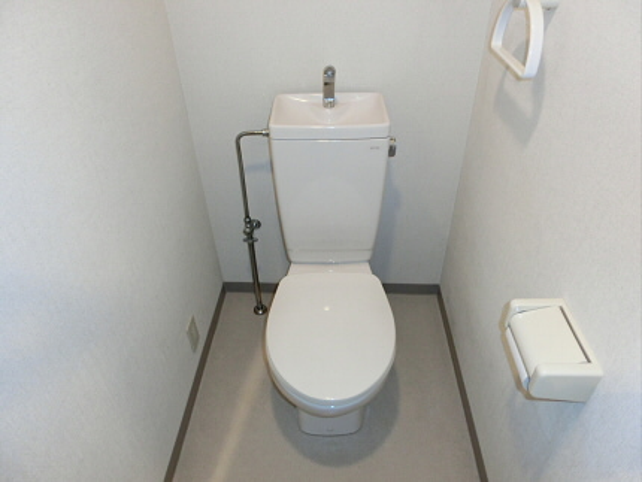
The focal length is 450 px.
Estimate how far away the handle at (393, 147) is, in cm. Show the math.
Edges: (393, 137), (391, 157)
Physical size ≈ 6.1 cm
Size in pixels = √((393 - 391)² + (157 - 137)²) = 20 px
Distance from the camera = focal length × physical size / size in pixels = 450 × 6.1 / 20 = 137.2 cm
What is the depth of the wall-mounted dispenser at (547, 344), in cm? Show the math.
Edges: (553, 298), (553, 400)
Physical size ≈ 18.5 cm
Size in pixels = 400 - 298 = 102 px
Distance from the camera = focal length × physical size / size in pixels = 450 × 18.5 / 102 = 81.6 cm
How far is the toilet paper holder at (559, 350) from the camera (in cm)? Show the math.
Edges: (553, 299), (553, 400)
Physical size ≈ 18.4 cm
Size in pixels = 400 - 299 = 101 px
Distance from the camera = focal length × physical size / size in pixels = 450 × 18.4 / 101 = 82.0 cm
